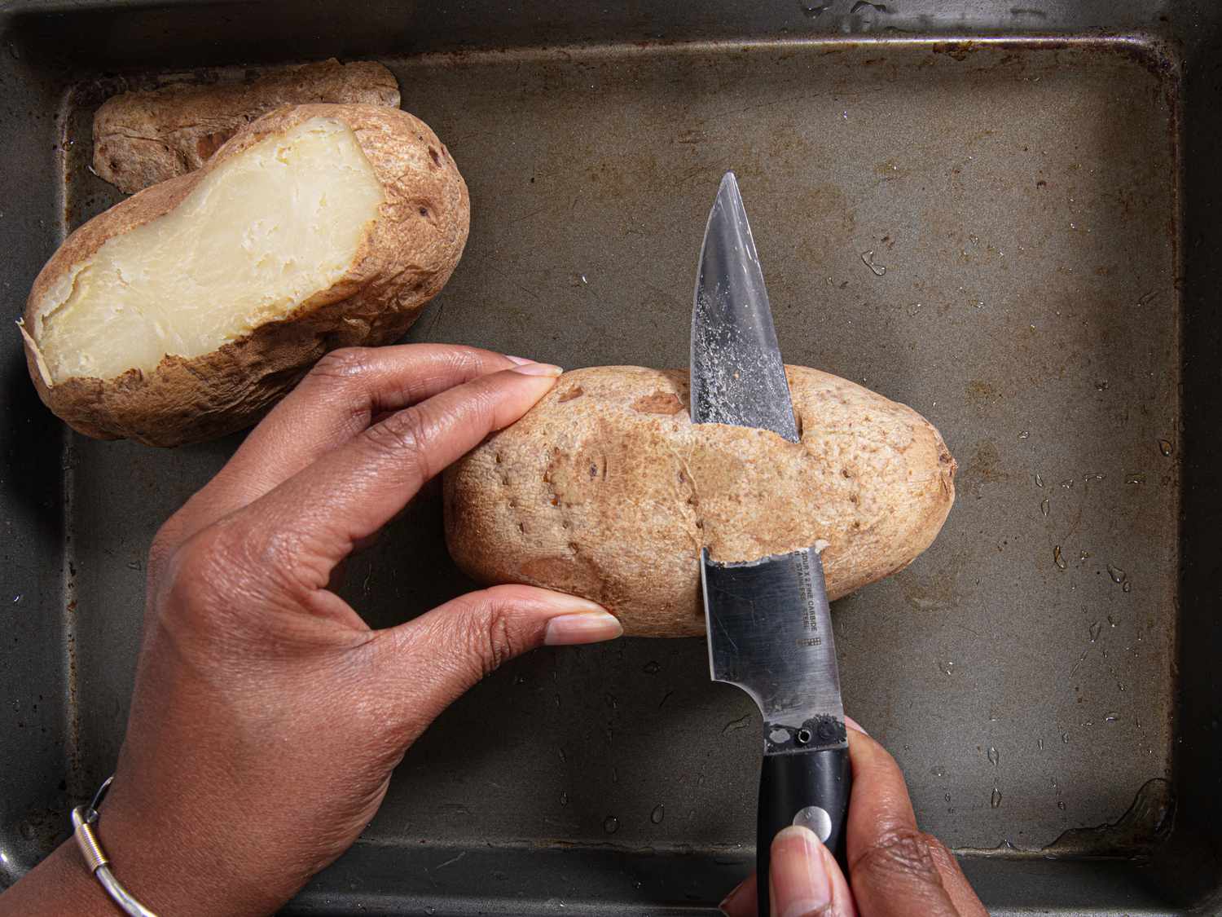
Measured across, the whole unpeeled potato at x=691, y=491 comes to 68 mm.
Lengthwise, the whole unpeeled potato at x=691, y=491 comes in at around 133 mm.
The z-distance from the camera to the whole unpeeled potato at x=691, y=491 is 282 mm.
